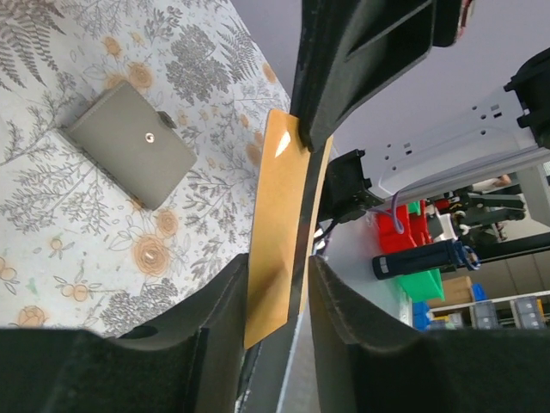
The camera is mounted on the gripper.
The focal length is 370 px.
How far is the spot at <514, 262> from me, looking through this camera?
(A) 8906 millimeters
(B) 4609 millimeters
(B) 4609 millimeters
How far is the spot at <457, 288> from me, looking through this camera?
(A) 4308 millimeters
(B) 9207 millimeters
(A) 4308 millimeters
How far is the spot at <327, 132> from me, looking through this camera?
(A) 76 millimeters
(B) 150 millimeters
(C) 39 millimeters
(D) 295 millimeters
(B) 150 millimeters
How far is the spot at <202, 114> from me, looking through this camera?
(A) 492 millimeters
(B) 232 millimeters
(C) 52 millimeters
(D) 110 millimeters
(A) 492 millimeters
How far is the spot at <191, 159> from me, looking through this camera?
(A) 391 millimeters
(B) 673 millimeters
(A) 391 millimeters
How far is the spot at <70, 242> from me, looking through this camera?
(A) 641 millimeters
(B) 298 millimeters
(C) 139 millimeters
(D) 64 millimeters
(B) 298 millimeters
